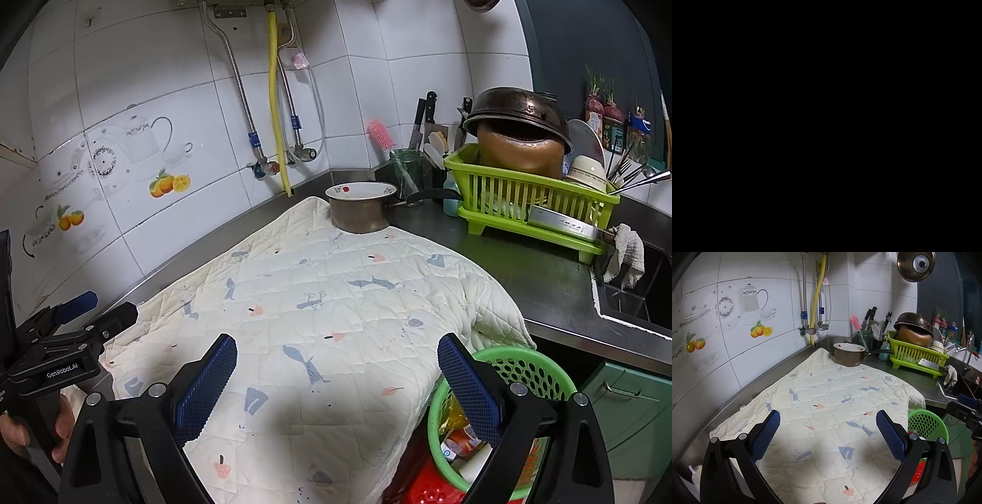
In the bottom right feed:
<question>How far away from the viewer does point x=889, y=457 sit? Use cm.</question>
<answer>23.7</answer>
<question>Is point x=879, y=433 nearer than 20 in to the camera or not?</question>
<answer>Yes.</answer>
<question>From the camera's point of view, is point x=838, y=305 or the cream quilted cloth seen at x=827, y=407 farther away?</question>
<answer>point x=838, y=305</answer>
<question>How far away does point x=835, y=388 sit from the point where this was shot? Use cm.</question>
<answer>49.7</answer>
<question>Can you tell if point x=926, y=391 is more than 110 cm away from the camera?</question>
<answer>No.</answer>
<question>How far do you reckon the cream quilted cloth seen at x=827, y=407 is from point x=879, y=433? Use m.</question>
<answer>0.198</answer>
